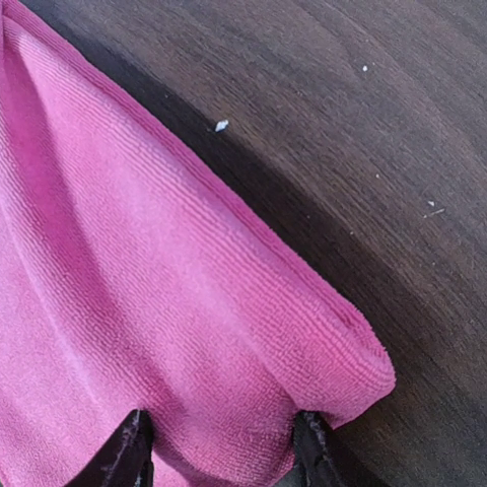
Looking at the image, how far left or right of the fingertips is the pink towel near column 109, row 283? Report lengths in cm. 3.5 centimeters to the left
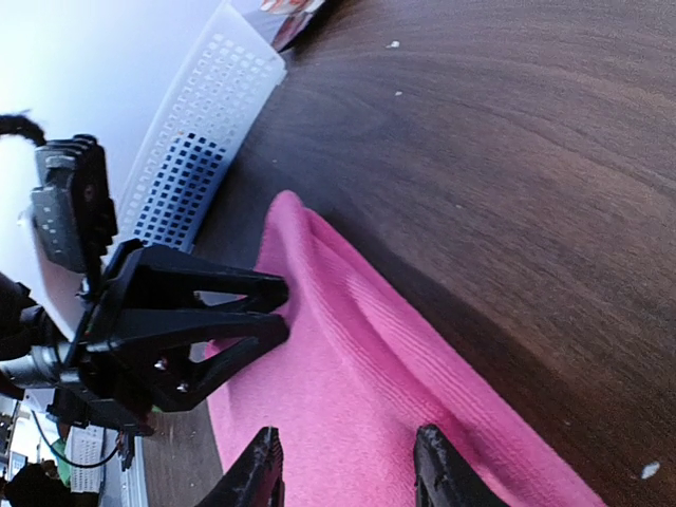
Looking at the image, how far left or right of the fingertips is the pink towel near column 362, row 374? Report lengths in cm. 0.5 centimeters to the right
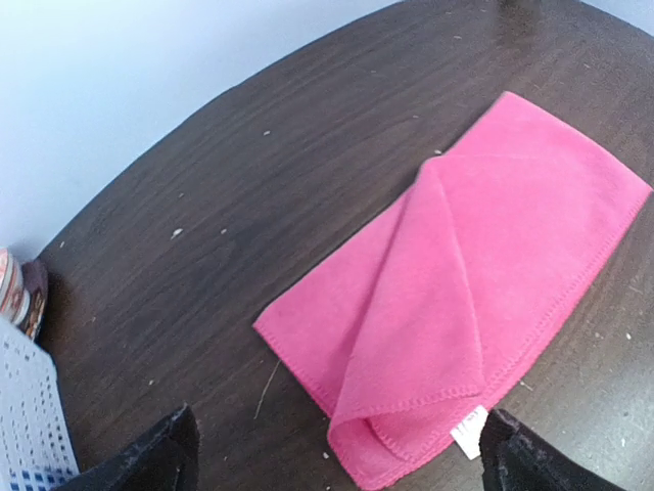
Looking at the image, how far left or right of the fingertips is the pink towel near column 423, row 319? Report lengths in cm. 5.1 centimeters to the right
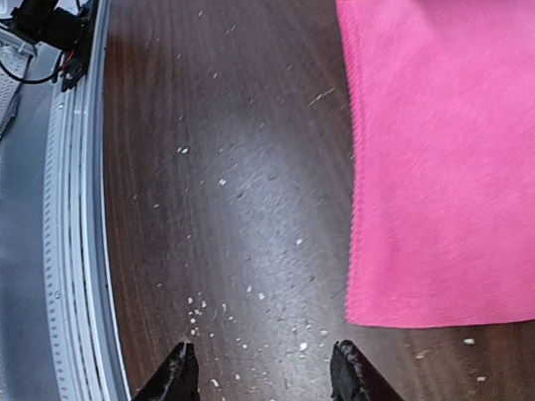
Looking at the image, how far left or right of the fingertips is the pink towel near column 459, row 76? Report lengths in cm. 10.0 centimeters to the right
